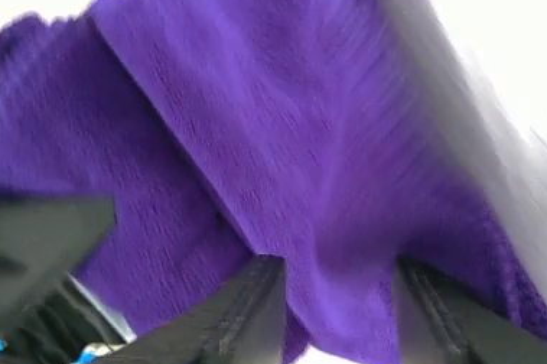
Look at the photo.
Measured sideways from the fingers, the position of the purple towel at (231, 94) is 1 in to the left.
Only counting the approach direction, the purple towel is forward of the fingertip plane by 1 in.
